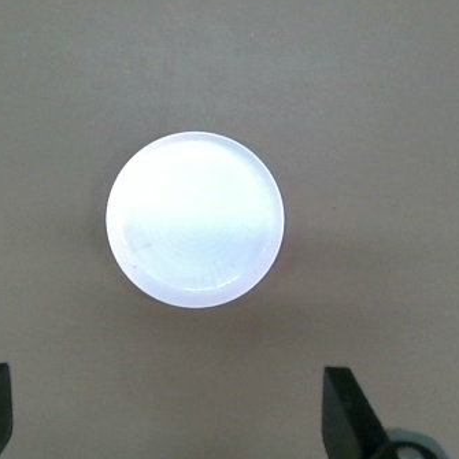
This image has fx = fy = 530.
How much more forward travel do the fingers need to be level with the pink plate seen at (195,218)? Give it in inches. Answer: 16.0
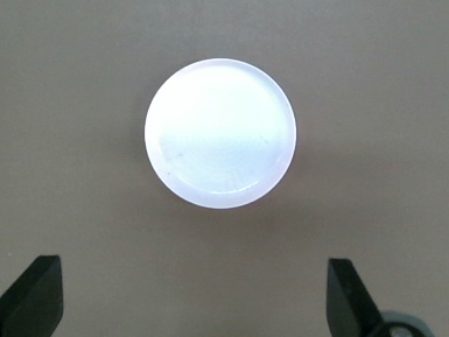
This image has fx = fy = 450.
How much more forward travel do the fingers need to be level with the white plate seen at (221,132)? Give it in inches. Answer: 16.0
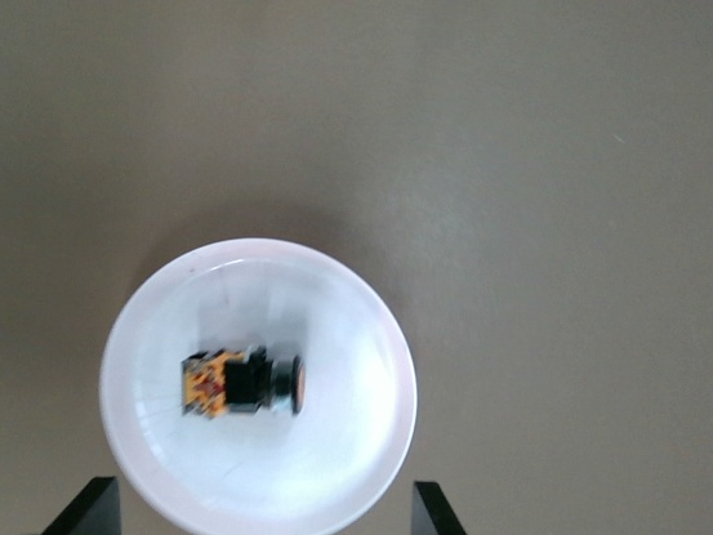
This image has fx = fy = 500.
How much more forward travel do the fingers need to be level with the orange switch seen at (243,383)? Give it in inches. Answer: 4.6
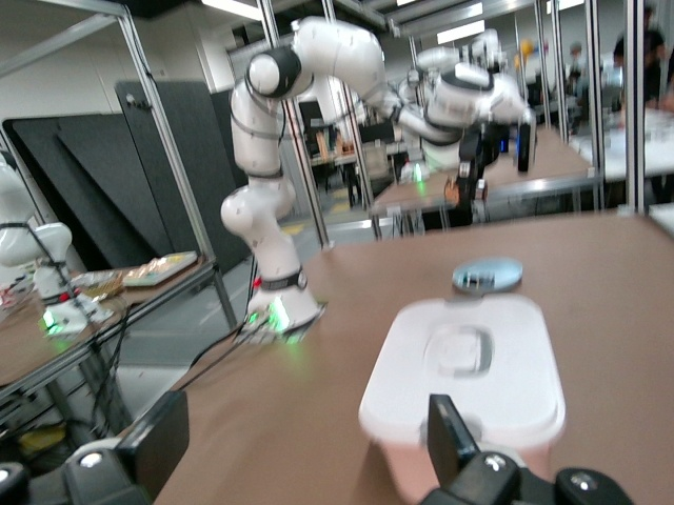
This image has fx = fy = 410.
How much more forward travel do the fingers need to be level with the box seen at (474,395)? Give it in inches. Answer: 10.0
